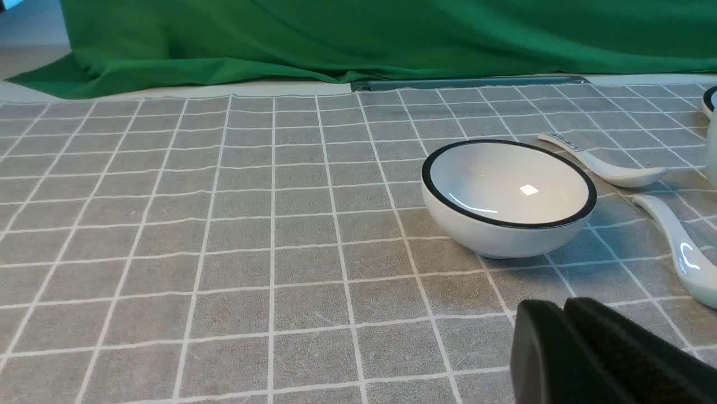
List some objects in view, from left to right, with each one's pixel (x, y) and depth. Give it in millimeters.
1. green cloth: [117, 46]; 575 mm
2. white bowl: [496, 198]; 379 mm
3. white ceramic spoon: [617, 175]; 433 mm
4. white ceramic spoon: [698, 275]; 337 mm

